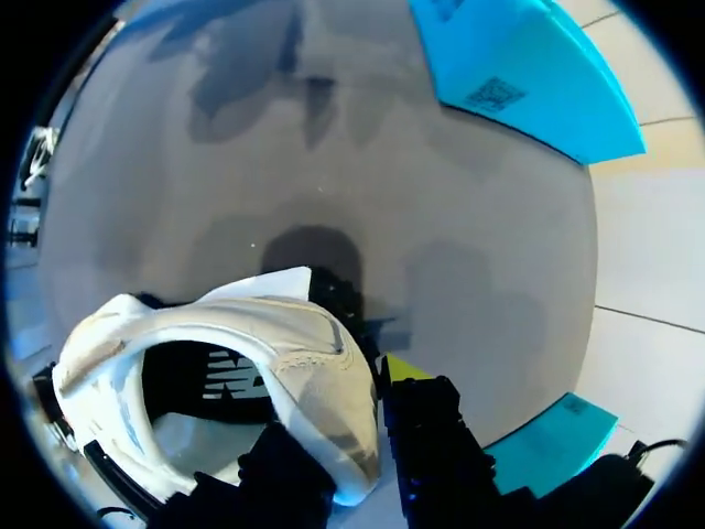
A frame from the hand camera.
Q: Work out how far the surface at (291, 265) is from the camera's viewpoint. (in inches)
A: 6.0 in
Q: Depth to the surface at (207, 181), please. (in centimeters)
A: 13.3 cm
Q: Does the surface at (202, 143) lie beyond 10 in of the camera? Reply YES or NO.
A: NO
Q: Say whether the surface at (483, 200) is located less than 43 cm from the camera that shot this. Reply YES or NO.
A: YES
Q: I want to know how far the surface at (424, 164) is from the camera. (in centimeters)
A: 16.7 cm
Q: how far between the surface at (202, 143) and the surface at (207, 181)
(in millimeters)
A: 36 mm
